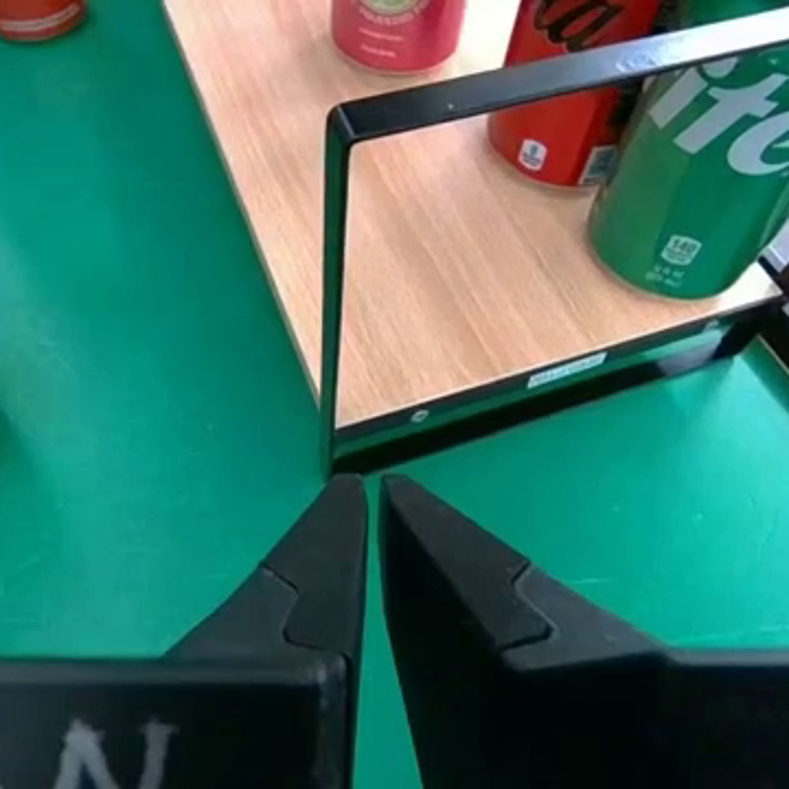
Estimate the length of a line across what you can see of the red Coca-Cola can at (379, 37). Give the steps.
Physical span ≈ 6.0 cm
Edges: (334, 37), (459, 37)
Span in the image = 459 − 334 = 125 px
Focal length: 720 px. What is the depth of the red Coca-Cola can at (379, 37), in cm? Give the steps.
Distance from the camera = focal length × physical span / span in the image = 720 × 6.0 / 125 = 34.6 cm
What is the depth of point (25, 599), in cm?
26.9
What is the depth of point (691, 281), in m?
0.265
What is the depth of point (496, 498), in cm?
29.0
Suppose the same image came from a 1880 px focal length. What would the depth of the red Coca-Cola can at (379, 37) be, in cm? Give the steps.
Distance from the camera = focal length × physical span / span in the image = 1880 × 6.0 / 125 = 90.2 cm
